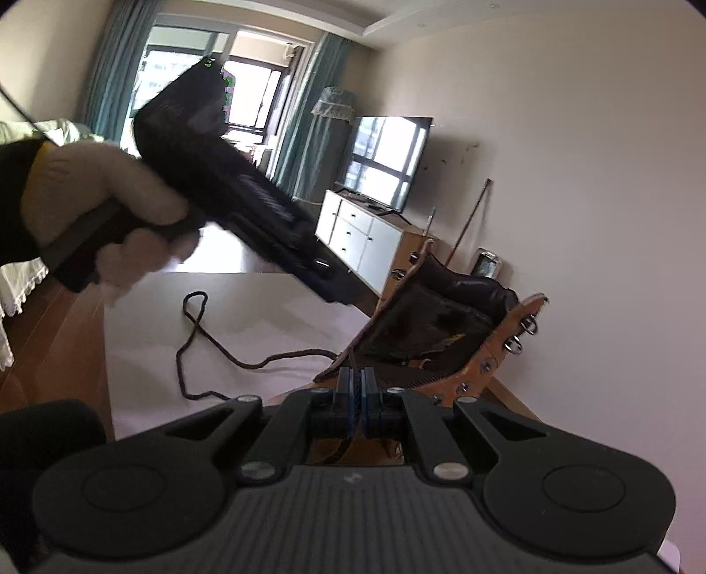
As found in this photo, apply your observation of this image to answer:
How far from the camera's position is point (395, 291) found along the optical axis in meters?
0.274

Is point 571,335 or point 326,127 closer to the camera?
point 571,335

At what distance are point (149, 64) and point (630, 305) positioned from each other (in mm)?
4612

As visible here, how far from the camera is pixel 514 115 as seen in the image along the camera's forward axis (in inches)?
61.46

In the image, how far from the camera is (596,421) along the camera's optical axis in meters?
1.081

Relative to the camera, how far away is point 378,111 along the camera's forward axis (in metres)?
2.857

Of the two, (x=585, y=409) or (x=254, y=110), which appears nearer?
(x=585, y=409)

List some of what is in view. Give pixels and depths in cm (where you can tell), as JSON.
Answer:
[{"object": "dark lace", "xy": [230, 360]}, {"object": "white tabletop", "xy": [230, 318], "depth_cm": 42.1}, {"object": "boot", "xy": [441, 336], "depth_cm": 29.6}]

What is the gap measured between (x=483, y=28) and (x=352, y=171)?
5.914 ft

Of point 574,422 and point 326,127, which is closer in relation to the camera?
point 574,422

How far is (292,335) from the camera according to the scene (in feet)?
1.419

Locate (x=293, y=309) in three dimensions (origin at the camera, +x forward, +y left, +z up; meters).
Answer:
(0.501, 0.090, -0.021)

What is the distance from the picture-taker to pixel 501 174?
1675 millimetres

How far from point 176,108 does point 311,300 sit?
1.386 feet

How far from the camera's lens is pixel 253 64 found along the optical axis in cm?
363.6

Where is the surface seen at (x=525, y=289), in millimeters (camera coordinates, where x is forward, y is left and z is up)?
(1527, -885, 28)

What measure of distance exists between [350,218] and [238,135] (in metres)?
2.783

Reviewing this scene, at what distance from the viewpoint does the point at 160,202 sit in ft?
0.556
